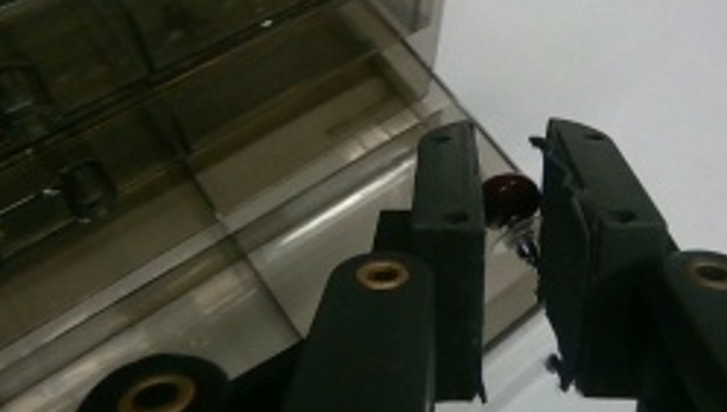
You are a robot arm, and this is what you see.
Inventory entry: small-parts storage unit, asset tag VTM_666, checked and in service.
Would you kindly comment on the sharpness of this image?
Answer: Somewhat soft and grainy.
distance the point at <226, 270> and the point at <270, 229>
I need it in meters. Answer in a sentence.
Answer: The distance from the point at <226, 270> to the point at <270, 229> is 0.017 metres.
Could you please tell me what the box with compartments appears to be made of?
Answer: It appears to be made of tinted, see-through plastic.
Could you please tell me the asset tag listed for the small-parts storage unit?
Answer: The asset tag listed is VTM_666.
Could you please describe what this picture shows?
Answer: A black two-fingered gripper is positioned around a small dark red, rounded item beside a smoky, see-through plastic drawer unit on a pale surface.
